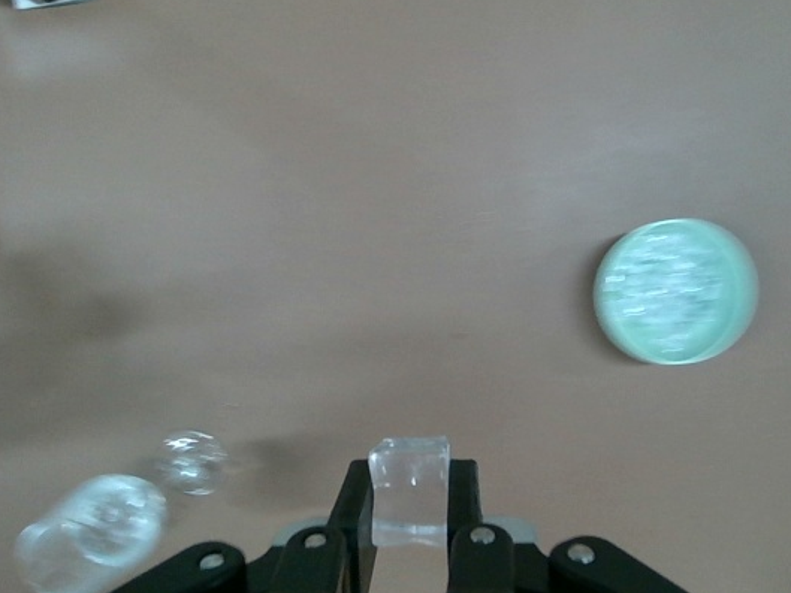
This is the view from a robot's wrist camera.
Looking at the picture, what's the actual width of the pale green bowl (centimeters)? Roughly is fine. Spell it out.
fifteen centimetres

